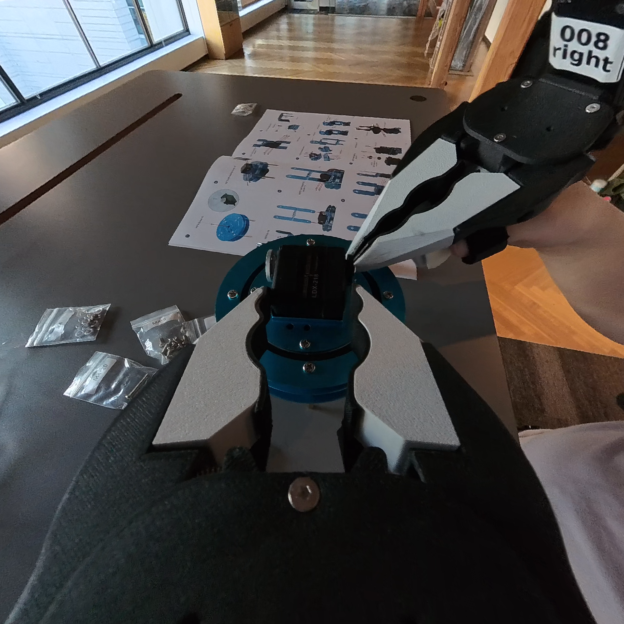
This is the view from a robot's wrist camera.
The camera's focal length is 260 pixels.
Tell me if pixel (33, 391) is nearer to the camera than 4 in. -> no
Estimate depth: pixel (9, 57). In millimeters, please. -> 2575 mm
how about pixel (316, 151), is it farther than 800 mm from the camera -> no
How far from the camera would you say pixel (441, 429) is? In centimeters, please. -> 6.5 cm
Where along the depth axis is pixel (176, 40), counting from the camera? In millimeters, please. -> 4504 mm
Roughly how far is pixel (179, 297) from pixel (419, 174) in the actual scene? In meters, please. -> 0.235 m
